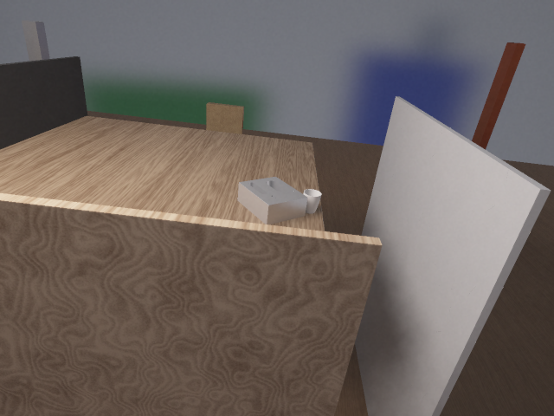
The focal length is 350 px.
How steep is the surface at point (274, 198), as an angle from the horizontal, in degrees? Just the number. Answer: 1
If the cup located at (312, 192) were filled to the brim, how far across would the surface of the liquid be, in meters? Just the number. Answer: 0.051
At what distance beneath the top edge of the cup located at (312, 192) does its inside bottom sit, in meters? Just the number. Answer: 0.059
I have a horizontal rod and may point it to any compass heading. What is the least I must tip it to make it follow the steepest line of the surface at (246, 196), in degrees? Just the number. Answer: 90
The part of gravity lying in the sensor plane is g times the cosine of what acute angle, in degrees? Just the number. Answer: 26
